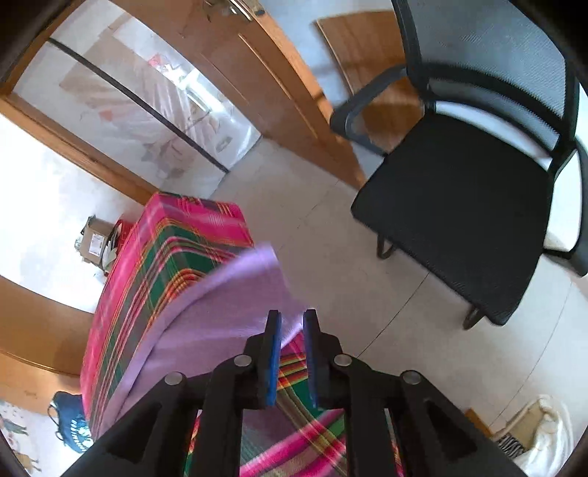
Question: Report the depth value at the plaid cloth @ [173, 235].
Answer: It's 28.5 cm away.

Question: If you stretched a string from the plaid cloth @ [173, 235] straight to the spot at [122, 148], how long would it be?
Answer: That's roughly 134.3 cm.

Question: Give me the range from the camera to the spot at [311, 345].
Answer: It's about 8.8 cm away.

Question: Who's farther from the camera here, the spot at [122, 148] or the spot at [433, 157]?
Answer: I think the spot at [122, 148].

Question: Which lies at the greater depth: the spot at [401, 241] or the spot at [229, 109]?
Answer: The spot at [229, 109] is the farther one.

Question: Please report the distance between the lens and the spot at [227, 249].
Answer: Around 34.9 cm.

